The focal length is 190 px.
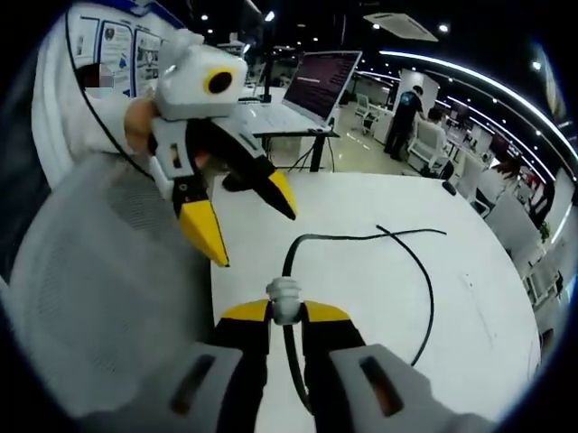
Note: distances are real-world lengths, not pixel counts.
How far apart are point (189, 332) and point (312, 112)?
59.9cm

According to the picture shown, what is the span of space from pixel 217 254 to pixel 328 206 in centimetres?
38.0

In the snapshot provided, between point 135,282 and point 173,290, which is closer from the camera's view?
point 135,282

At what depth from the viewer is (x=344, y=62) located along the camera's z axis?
0.376m

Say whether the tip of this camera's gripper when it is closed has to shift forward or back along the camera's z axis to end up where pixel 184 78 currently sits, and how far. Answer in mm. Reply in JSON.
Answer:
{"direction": "back", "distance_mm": 27}

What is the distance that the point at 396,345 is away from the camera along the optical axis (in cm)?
22.4

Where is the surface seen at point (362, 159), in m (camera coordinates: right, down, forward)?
(1.140, -0.918, 2.694)

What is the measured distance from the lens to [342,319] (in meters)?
0.083

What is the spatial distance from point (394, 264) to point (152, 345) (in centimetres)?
44.2

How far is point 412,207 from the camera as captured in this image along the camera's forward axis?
1.747 feet

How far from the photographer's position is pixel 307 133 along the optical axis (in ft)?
1.489

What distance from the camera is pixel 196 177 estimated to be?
131 mm

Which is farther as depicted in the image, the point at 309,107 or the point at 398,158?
the point at 398,158

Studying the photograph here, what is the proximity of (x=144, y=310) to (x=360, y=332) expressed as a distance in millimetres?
305

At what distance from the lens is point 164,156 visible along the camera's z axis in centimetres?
11.8

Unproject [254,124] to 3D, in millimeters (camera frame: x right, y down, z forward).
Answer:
(-90, -244, 448)

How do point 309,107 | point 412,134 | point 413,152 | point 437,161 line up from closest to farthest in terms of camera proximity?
point 309,107 < point 437,161 < point 413,152 < point 412,134

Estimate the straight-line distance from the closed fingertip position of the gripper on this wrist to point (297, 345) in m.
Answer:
0.155

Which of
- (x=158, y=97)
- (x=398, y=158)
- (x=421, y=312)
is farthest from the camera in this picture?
(x=398, y=158)

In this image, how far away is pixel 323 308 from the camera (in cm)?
9.9

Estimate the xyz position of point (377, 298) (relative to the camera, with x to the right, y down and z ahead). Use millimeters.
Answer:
(158, 143, 293)

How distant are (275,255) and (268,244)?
1.16 inches

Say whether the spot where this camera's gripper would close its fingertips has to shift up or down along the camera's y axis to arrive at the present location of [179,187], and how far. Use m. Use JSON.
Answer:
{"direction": "up", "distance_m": 0.084}

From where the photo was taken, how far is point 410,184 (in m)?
0.658

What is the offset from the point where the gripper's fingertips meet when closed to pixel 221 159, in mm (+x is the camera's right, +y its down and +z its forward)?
(-72, -122, 53)

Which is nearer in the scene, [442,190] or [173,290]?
[173,290]

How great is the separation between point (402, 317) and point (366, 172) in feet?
7.802
